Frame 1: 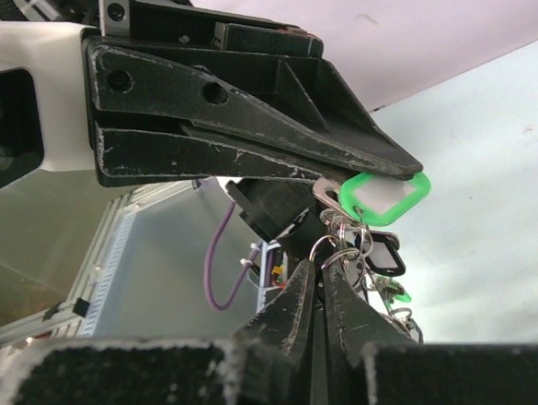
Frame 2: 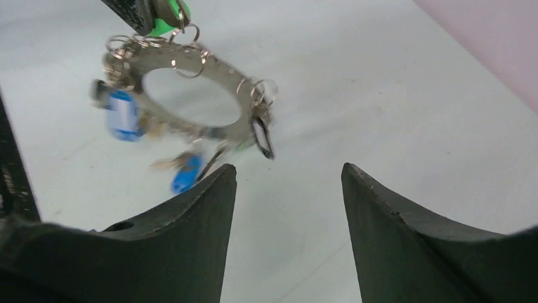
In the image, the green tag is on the left.
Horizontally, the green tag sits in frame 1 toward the right.
